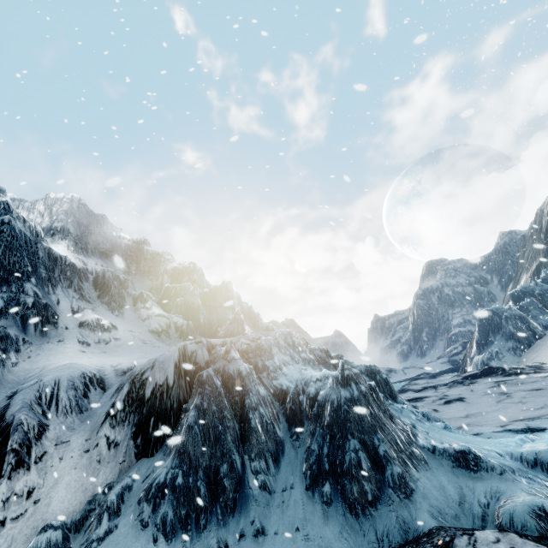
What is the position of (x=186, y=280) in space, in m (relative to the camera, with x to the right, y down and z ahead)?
(-9.76, 0.71, 30.47)

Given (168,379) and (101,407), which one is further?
(101,407)

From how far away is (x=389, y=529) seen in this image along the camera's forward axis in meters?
4.89

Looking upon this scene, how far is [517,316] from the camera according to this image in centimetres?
3369

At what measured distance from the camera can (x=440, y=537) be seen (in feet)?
10.9

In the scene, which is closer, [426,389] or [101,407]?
[101,407]

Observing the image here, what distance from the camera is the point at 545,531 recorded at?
419 centimetres

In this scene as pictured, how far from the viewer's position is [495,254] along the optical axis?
78062 millimetres

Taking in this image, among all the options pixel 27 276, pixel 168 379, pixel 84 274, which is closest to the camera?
pixel 168 379

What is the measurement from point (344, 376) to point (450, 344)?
2736 inches

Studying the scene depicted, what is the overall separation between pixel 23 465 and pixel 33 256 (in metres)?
16.8

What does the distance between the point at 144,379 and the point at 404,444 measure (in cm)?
737

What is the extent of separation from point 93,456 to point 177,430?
215 cm

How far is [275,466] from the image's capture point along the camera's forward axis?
6.53m

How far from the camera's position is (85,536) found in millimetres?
5445

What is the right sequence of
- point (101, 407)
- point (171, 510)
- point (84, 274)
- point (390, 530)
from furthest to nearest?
point (84, 274), point (101, 407), point (171, 510), point (390, 530)

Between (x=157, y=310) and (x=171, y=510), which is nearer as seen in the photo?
(x=171, y=510)

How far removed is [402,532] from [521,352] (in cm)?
3622

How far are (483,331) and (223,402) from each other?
133ft

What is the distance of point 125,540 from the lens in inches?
205

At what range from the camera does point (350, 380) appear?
7375mm

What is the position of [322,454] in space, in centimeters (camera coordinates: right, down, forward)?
(112, 416, 633)

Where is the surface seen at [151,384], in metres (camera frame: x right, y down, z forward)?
(-3.61, 3.23, 8.05)
